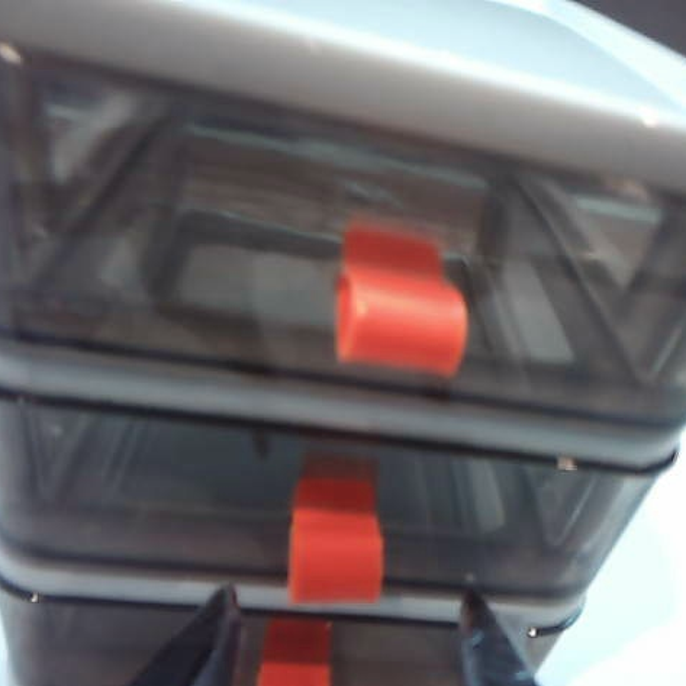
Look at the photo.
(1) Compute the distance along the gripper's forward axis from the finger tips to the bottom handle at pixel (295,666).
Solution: 3.0 cm
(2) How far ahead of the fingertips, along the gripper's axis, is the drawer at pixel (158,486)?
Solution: 3.0 cm
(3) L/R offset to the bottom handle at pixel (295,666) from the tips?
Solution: left: 1.8 cm
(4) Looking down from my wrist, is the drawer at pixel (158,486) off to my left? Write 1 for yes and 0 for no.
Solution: 1
